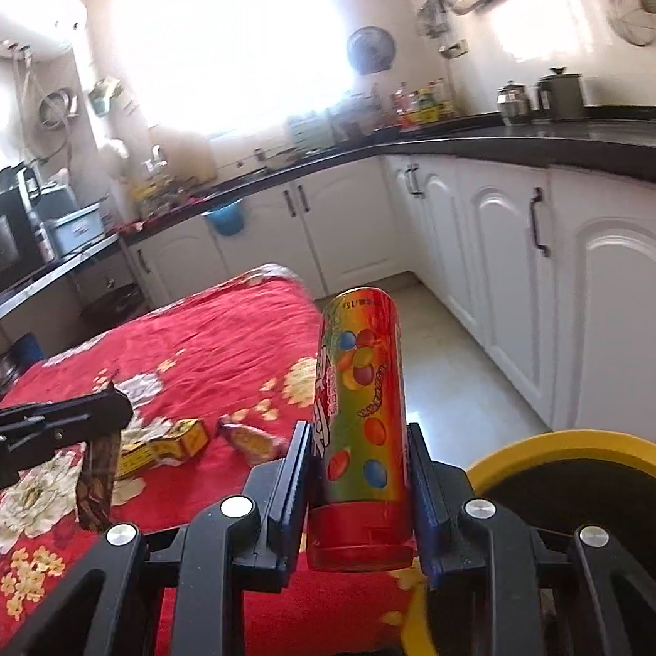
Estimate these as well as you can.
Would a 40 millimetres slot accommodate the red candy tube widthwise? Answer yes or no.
Yes.
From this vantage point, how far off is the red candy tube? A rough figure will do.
That's 106 millimetres.
